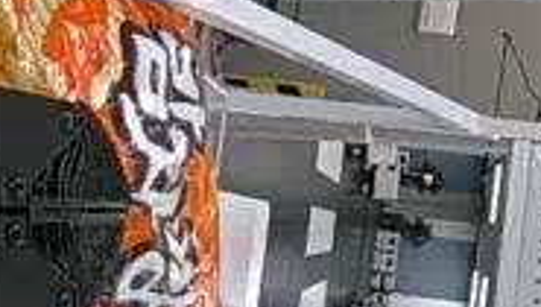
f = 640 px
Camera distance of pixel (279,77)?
Looks like 226.5 centimeters.

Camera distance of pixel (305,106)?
Looks like 54.1 centimeters.

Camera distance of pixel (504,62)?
Looks like 207.2 centimeters.

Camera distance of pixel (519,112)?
Looks like 203.5 centimeters.

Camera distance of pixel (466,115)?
Looks like 48.5 centimeters.

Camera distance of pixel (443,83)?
Looks like 213.5 centimeters.

